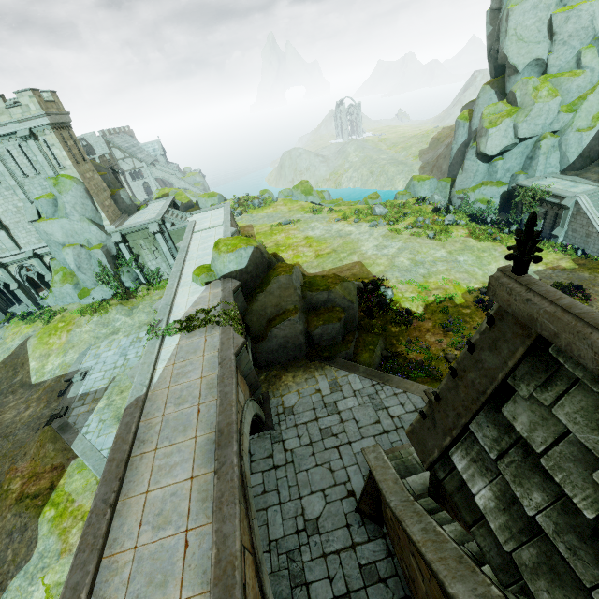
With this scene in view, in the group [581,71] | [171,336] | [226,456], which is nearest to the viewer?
[226,456]

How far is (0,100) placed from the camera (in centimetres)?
2177

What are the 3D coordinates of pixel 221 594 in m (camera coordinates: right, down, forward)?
(-1.62, 6.14, 6.22)

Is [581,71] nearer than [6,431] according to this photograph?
No

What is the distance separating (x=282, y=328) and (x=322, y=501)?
27.8 feet

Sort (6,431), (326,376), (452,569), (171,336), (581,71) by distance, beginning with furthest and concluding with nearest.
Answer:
(581,71), (6,431), (326,376), (171,336), (452,569)

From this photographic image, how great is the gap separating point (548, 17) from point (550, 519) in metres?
37.6

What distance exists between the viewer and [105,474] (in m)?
9.00

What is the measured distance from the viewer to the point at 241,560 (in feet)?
22.1

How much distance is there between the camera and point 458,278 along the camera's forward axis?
2284 centimetres

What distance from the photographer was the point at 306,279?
19000 mm

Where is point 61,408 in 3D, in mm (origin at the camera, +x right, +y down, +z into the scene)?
(-14589, 6678, 18344)

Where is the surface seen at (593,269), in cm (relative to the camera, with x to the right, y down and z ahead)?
(2076, -215, 2112)

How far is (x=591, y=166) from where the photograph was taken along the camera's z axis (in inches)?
993

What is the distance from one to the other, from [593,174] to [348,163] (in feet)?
177

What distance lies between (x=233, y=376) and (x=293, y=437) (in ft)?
17.0

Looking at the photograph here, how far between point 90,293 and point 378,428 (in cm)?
2741

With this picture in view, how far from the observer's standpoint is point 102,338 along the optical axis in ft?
80.8

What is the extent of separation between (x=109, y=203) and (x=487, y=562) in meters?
34.6

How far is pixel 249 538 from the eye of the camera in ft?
26.5

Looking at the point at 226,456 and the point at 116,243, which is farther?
the point at 116,243

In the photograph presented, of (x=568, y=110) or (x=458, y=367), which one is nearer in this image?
(x=458, y=367)

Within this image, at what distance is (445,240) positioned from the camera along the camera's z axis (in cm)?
2611
